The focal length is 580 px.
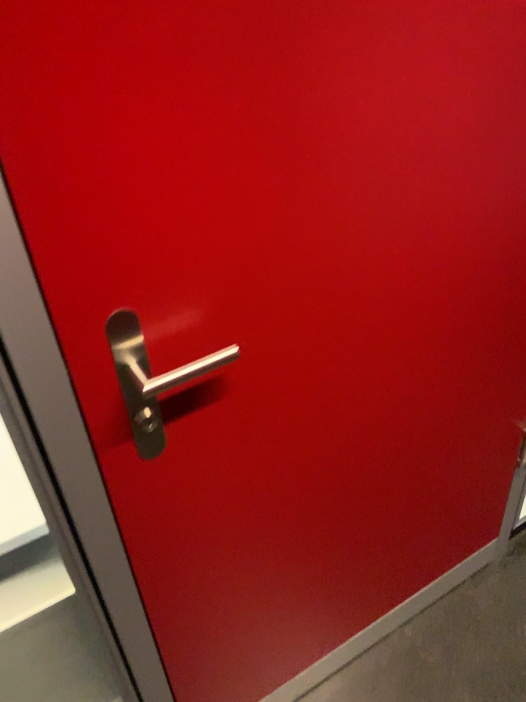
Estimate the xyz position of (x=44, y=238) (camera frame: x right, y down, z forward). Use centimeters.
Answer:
(-22, -11, 59)

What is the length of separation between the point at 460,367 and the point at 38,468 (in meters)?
0.78

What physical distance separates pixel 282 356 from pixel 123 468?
0.27 meters

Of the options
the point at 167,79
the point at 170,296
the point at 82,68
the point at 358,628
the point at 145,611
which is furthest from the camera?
the point at 358,628

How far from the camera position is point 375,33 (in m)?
0.68

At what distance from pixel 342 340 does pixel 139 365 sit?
332 mm

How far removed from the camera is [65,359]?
0.67 metres

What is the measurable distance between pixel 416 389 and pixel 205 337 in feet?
1.61

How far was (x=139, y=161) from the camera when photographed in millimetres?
606

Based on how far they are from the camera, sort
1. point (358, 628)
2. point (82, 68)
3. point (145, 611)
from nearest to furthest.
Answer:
point (82, 68)
point (145, 611)
point (358, 628)

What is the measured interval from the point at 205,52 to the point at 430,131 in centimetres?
36

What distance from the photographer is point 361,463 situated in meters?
1.09

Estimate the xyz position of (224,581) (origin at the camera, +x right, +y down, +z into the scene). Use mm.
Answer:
(-66, 422, 1029)

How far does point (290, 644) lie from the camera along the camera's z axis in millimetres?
1273

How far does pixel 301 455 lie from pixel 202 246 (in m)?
0.44

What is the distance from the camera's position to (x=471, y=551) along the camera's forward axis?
5.21 ft

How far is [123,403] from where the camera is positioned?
733mm

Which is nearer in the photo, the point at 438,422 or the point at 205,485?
the point at 205,485

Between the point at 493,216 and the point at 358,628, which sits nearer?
the point at 493,216

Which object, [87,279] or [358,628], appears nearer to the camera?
[87,279]

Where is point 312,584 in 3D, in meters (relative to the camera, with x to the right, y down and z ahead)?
(0.10, 0.50, 1.20)

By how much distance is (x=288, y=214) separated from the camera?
2.42 ft

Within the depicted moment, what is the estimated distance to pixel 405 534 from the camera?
1.33m
